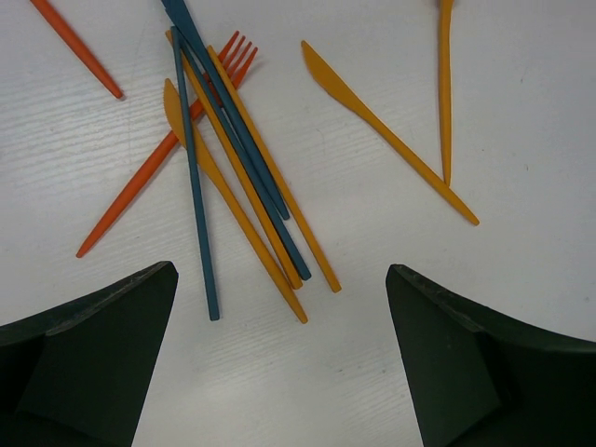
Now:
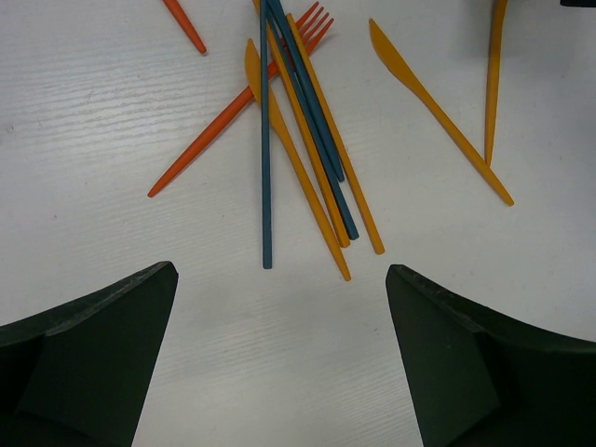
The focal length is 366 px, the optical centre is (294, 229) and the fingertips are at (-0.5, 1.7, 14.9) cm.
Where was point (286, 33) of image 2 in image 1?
[208, 67]
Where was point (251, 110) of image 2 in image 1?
[179, 154]
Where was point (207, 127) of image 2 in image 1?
[133, 177]
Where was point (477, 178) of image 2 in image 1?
[437, 200]
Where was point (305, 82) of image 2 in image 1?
[235, 117]
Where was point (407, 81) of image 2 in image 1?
[350, 104]
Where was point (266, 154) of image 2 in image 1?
[199, 199]
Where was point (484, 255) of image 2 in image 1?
[452, 280]
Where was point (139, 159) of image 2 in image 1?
[62, 219]
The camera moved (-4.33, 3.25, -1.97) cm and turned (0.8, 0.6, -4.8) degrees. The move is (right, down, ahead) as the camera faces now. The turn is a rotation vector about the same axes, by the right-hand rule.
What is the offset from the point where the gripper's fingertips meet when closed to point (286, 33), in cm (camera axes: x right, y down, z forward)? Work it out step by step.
Match in image 1: (208, 67)
Lens distortion: small
Without the rotation = (208, 67) rotated by (-0.8, -0.6, 4.8) degrees = (218, 66)
Disparity in x = 218 − 286 = -68 px
Pixels from centre = 218 − 294 = -76 px
Depth = (focal length × move right − pixels from centre × move ahead) ÷ disparity = (366 × (-4.33) − (-76) × (-1.97)) ÷ (-68) = (-1584.78 − 149.72) ÷ (-68) = -1734.5 ÷ (-68) = 25.5 cm
Right of the camera ≈ -0.5 cm
Down from the camera ≈ -13.9 cm
Offset = (right, down, depth) − fingertips = (-0.5, -13.9, 25.5) − (-0.5, 1.7, 14.9) = (0.0, -15.6, 10.6) cm
Would the fingertips close on that exact spot? no
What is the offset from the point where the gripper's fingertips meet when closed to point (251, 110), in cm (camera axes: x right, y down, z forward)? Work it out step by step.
Match in image 1: (179, 154)
Lens distortion: small
Without the rotation = (179, 154) rotated by (-0.8, -0.6, 4.8) degrees = (182, 150)
Disparity in x = 182 − 251 = -69 px
Pixels from centre = 182 − 294 = -112 px
Depth = (focal length × move right − pixels from centre × move ahead) ÷ disparity = (366 × (-4.33) − (-112) × (-1.97)) ÷ (-69) = (-1584.78 − 220.64) ÷ (-69) = -1805.42 ÷ (-69) = 26.2 cm
Right of the camera = (x − centre x) × depth ÷ focal length = (251 − 294) × 26.2 ÷ 366 = -3.1 cm
Down from the camera = (y − centre y) × depth ÷ focal length = (110 − 229) × 26.2 ÷ 366 = -8.5 cm
Offset = (right, down, depth) − fingertips = (-3.1, -8.5, 26.2) − (-0.5, 1.7, 14.9) = (-2.6, -10.2, 11.3) cm
Would the fingertips close on that exact spot? no
